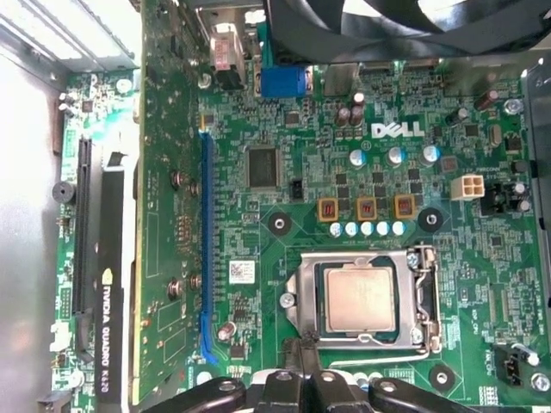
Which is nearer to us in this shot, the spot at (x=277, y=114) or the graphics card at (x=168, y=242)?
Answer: The graphics card at (x=168, y=242) is nearer.
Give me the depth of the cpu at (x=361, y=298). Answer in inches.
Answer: Depth: 6.3 in.
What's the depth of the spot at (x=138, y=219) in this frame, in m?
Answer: It's roughly 0.105 m from the lens.
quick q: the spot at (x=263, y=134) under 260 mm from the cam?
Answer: Yes
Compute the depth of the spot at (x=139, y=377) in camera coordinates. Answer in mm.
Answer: Approximately 101 mm.
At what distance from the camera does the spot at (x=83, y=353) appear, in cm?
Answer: About 15.9 cm from the camera.
